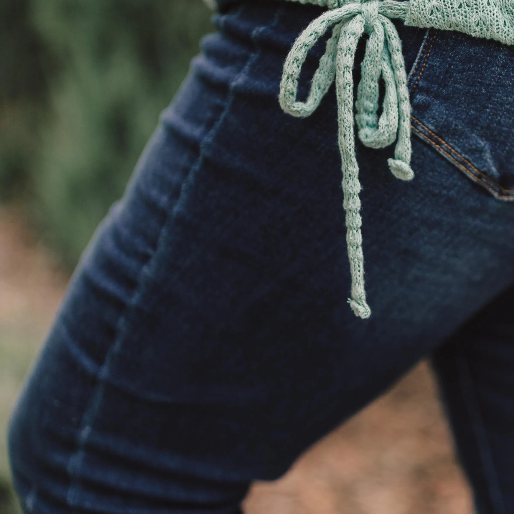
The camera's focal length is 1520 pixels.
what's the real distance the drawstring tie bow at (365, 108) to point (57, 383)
0.261 m

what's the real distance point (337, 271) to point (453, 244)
0.071 m

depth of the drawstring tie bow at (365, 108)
0.858 m

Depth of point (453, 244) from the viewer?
0.897 m

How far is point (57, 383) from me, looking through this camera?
0.931 m

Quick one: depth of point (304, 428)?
0.952 m

